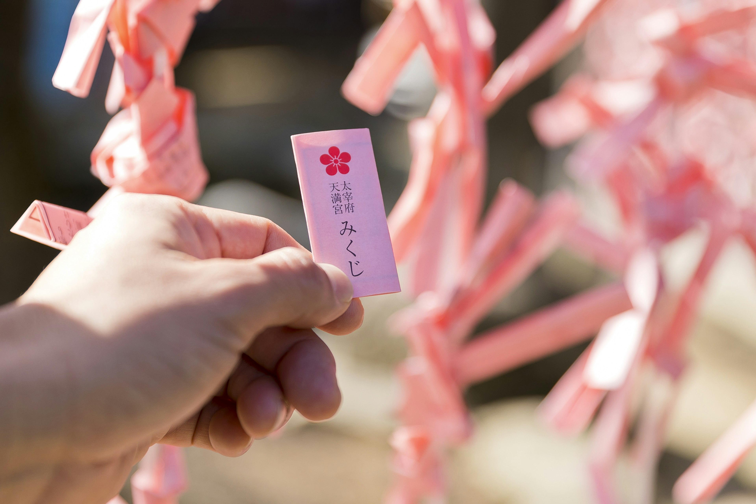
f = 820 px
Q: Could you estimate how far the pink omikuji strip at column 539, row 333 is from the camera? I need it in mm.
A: around 430 mm
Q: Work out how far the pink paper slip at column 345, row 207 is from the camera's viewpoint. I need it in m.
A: around 0.29 m
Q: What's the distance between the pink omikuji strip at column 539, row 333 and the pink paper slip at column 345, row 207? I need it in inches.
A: around 7 in
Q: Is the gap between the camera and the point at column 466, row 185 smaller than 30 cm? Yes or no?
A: no
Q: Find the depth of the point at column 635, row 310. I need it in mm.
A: around 431 mm
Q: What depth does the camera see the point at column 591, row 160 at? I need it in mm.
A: around 415 mm
